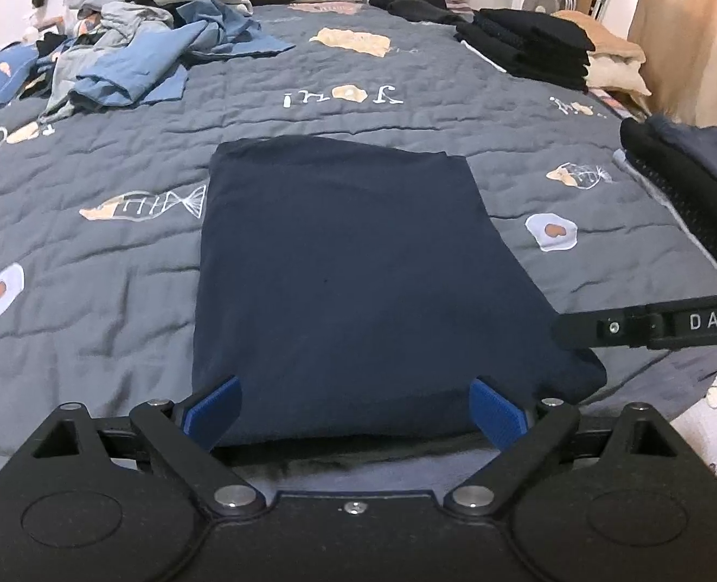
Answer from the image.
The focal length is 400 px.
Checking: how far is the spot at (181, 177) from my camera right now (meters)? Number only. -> 0.395
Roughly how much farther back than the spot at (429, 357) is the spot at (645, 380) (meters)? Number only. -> 0.055
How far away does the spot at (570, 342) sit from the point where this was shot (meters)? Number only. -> 0.179
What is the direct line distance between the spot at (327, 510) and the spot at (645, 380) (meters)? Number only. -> 0.371
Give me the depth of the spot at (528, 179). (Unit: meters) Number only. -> 0.475
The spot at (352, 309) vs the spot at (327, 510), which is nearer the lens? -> spot at (327, 510)
